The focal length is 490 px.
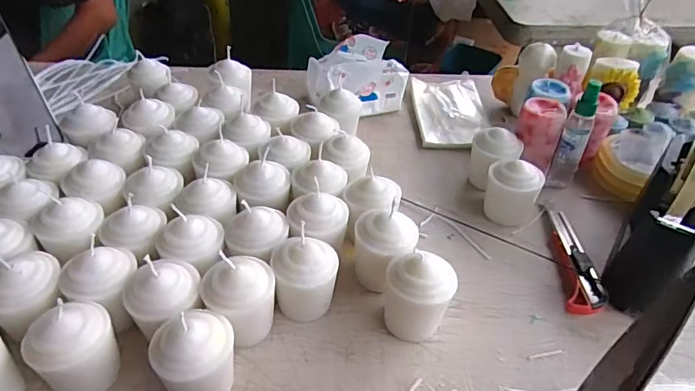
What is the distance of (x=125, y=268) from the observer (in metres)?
0.402

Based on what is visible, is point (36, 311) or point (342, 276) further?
point (342, 276)

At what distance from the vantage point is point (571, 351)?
0.424m

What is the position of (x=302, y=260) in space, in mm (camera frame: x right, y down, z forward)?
(-37, 54, 407)

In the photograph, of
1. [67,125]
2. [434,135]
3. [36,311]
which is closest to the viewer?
[36,311]

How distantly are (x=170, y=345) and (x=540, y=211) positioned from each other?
1.388 feet

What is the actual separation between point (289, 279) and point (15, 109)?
35.4cm

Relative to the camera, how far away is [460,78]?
0.759m

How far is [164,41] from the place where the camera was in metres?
1.864

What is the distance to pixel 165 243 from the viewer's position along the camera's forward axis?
1.393ft

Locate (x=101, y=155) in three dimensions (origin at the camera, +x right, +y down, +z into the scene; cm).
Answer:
(-26.3, -4.3, 52.2)

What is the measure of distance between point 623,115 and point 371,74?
1.131 ft

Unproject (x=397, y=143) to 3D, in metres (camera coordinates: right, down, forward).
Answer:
(0.069, -0.071, 0.663)

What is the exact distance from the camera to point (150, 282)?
1.230 ft

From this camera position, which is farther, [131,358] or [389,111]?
[389,111]

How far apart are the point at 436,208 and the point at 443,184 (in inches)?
2.03

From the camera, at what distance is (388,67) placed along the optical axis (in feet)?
2.257

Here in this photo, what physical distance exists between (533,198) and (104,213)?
16.95 inches

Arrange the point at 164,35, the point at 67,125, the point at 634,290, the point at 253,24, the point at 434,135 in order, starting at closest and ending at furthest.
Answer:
the point at 634,290 → the point at 67,125 → the point at 434,135 → the point at 164,35 → the point at 253,24

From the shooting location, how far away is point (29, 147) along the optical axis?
1.767 feet

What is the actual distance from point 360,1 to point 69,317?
4.411ft

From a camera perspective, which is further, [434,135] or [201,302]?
[434,135]

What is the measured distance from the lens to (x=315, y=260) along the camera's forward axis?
410 mm
